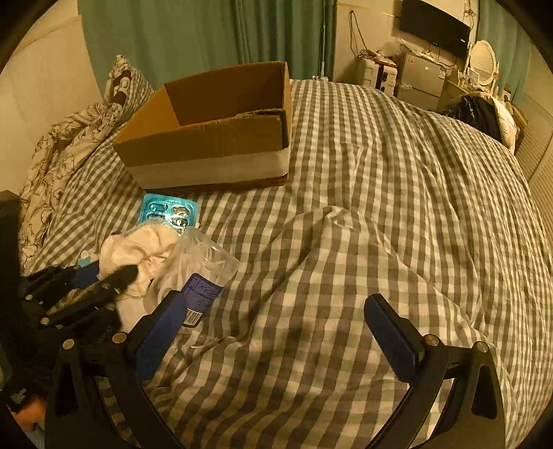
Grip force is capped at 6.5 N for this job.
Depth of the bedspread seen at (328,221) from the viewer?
about 7.2 in

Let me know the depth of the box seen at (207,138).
about 7.7 in

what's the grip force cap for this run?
The grip force cap is 6.5 N.

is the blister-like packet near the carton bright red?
No, it's blue-teal.

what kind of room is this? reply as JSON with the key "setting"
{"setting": "bedroom"}

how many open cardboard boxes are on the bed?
There is one open cardboard box on the bed.

